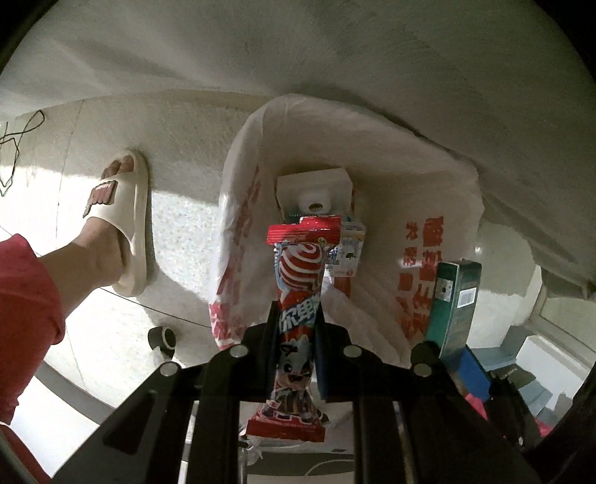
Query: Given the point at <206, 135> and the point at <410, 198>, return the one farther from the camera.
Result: the point at <206, 135>
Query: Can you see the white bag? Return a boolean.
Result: true
